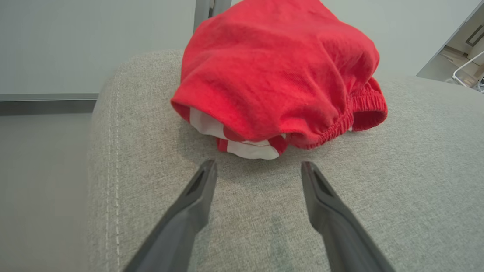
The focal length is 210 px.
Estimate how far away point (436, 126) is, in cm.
28.9
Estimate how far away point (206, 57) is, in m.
0.140
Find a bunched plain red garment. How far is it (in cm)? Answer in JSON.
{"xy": [277, 71], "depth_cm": 11.0}
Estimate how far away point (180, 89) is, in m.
0.130
